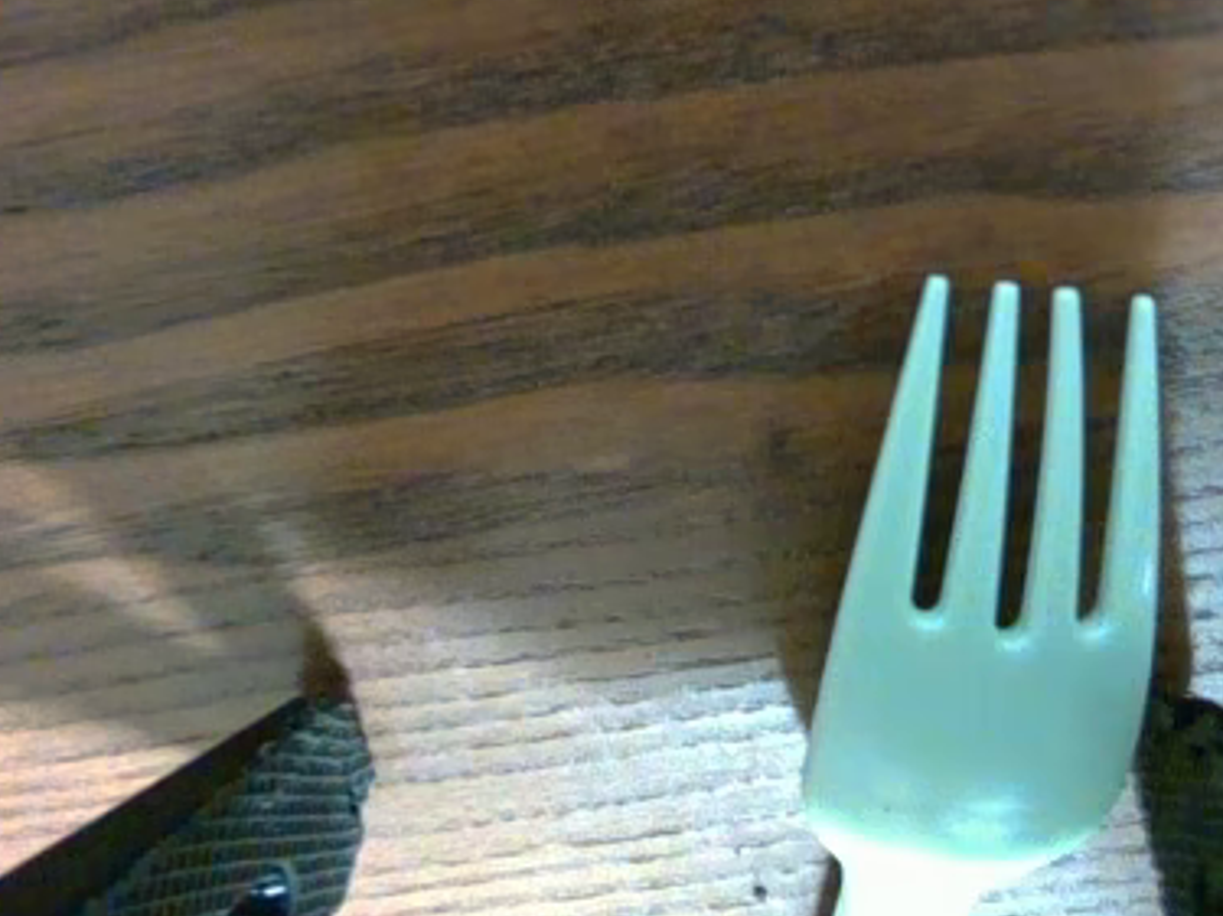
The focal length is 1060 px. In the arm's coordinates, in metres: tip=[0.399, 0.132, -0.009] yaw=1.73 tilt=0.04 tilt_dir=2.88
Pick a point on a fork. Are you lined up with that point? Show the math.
Fork: at (976, 715)
Going straight down, the gripper lands at: (732, 739)
Error right in the picture ≈ 0.018 m
Error up in the picture ≈ 0.014 m
Picture right, in the arm's axes = (cos(yaw), sin(yaw)) = (cos(1.73), sin(1.73)) = (-0.159, 0.987)
Picture up, in the arm's axes = (-sin(yaw), cos(yaw)) = (-0.987, -0.159)
Move = error right · picture right + error up · picture up = 0.018 · (-0.159, 0.987) + 0.014 · (-0.987, -0.159) = (-0.017, 0.016) m
Target = tip + move = (0.399, 0.132) + (-0.017, 0.016) = (0.382, 0.148) m
Distance to move = √((-0.017)² + 0.016²) = 0.023 m
Lined up (within 0.02 m)? 0.023 ≥ 0.02, so no
